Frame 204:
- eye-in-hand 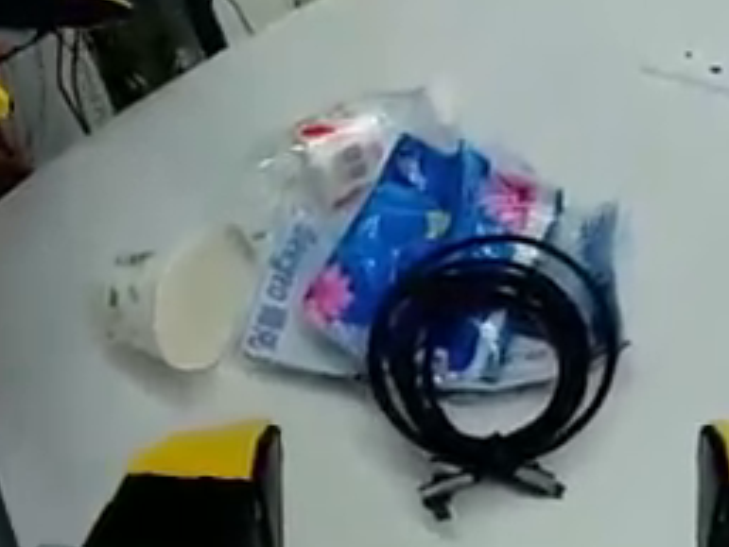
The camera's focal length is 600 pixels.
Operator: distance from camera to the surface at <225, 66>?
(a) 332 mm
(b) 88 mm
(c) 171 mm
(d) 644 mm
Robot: (d) 644 mm
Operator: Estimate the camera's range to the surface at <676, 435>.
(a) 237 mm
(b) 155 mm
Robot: (a) 237 mm
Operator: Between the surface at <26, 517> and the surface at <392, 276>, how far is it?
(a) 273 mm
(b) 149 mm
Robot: (a) 273 mm
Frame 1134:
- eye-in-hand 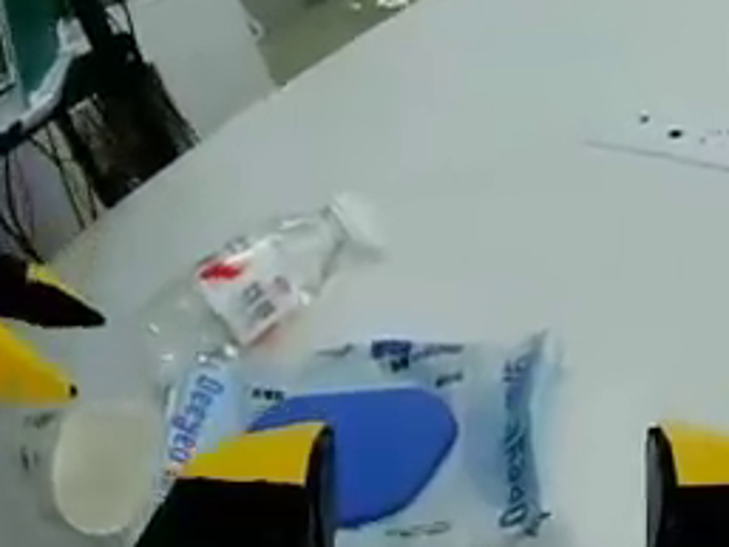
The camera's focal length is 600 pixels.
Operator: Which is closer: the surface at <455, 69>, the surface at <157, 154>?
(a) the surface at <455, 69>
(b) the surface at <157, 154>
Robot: (a) the surface at <455, 69>
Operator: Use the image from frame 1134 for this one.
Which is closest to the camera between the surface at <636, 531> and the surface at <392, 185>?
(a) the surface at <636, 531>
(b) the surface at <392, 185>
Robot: (a) the surface at <636, 531>
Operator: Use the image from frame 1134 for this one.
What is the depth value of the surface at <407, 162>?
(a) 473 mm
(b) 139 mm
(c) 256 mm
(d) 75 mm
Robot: (a) 473 mm
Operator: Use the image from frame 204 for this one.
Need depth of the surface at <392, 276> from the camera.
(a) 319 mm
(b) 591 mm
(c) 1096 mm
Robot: (a) 319 mm
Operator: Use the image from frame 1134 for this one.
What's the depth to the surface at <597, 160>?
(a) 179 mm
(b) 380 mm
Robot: (b) 380 mm
